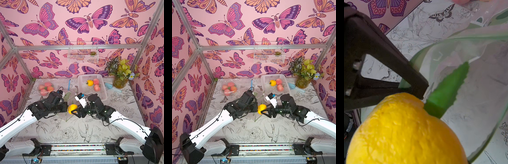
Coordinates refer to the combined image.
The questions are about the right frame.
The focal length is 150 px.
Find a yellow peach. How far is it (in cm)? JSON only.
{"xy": [406, 153], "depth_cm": 6.7}
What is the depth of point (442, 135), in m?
0.07
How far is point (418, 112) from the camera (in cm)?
7.8
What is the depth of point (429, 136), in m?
0.07
